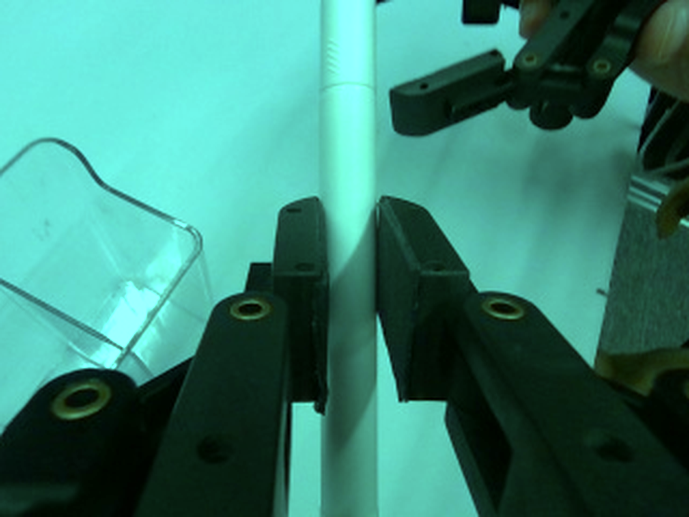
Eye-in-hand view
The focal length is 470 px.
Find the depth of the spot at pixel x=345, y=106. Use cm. 9.3 centimetres
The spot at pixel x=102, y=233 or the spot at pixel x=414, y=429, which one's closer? the spot at pixel x=102, y=233
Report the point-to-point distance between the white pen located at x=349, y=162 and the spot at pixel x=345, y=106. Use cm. 1.1 centimetres
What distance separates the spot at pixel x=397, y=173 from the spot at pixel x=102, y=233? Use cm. 17.0 centimetres
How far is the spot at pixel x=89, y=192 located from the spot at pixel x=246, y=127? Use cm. 14.4 centimetres
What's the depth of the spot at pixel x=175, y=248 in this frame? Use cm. 15.7 centimetres
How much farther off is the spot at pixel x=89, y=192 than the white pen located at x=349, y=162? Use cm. 6.4 centimetres
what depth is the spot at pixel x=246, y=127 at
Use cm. 28.7 centimetres
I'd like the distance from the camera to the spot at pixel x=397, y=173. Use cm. 28.5 centimetres
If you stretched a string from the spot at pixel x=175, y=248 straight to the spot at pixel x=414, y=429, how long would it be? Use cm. 13.6 centimetres
